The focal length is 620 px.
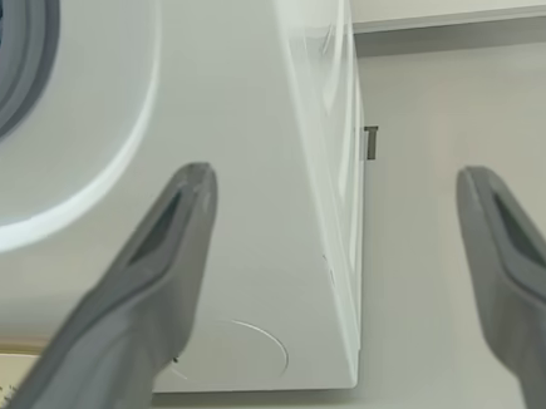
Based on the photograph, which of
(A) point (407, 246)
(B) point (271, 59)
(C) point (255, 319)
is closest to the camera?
(B) point (271, 59)

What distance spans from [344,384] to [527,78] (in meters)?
0.58

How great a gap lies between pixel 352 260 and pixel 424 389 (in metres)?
0.13

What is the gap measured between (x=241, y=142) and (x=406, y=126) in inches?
20.78

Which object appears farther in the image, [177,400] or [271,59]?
[177,400]

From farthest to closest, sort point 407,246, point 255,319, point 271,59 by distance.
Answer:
point 407,246
point 255,319
point 271,59

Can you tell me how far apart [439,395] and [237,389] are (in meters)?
0.18

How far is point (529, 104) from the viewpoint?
843 millimetres

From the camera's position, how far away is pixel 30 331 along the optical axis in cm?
52.4

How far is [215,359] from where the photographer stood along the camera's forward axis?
1.740ft

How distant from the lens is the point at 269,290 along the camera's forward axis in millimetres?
464

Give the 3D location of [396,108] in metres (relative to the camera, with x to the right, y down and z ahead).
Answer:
(0.180, -0.141, 0.893)

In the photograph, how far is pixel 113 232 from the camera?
0.43 metres

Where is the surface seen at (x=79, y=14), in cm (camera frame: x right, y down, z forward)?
(-11.0, -10.8, 34.6)

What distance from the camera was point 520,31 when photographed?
99.1 centimetres

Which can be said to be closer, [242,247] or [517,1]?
[242,247]

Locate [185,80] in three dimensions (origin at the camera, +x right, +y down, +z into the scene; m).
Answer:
(-0.050, -0.070, 0.346)

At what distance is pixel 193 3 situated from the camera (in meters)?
0.31

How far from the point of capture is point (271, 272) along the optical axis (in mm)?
452

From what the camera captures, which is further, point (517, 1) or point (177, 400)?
point (517, 1)

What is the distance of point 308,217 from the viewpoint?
1.352ft

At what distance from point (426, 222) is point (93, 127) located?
1.426ft

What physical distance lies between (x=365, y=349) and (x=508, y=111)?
42.8 cm
